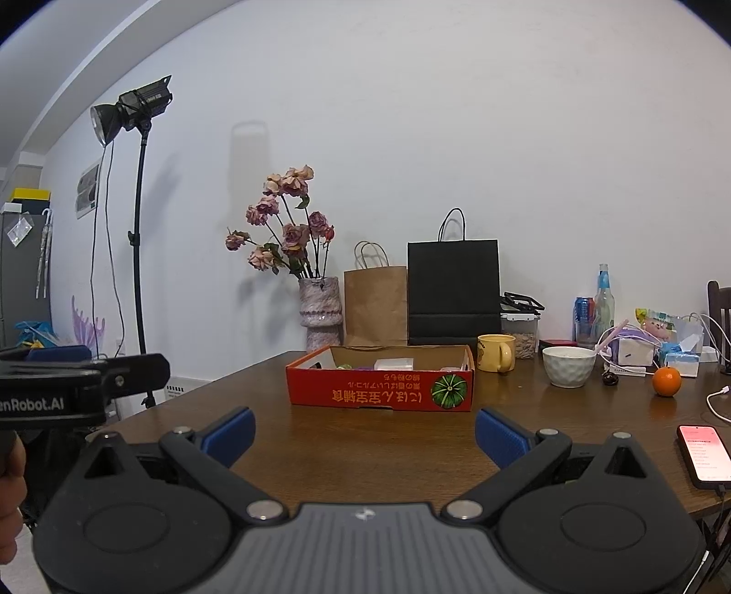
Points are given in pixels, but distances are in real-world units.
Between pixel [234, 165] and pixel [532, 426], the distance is 132.1 centimetres.
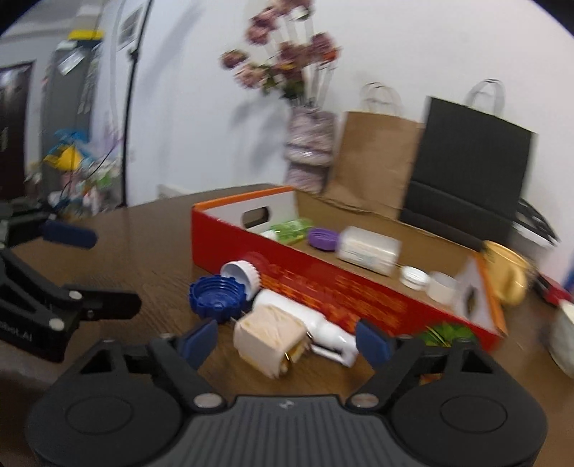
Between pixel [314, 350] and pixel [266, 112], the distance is 80.7 centimetres.
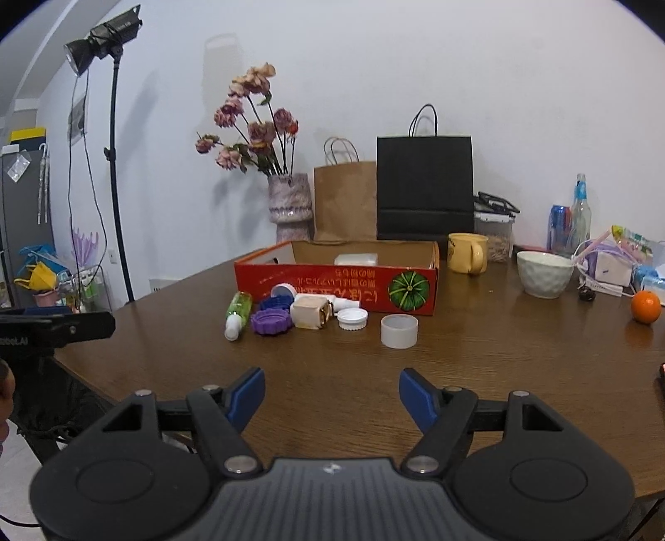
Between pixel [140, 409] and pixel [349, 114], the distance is 96.3 centimetres.
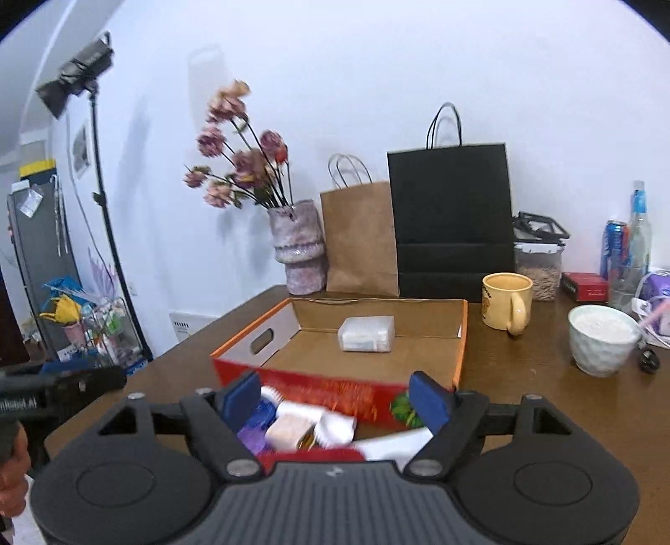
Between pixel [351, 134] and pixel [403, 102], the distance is 15.9 centimetres.
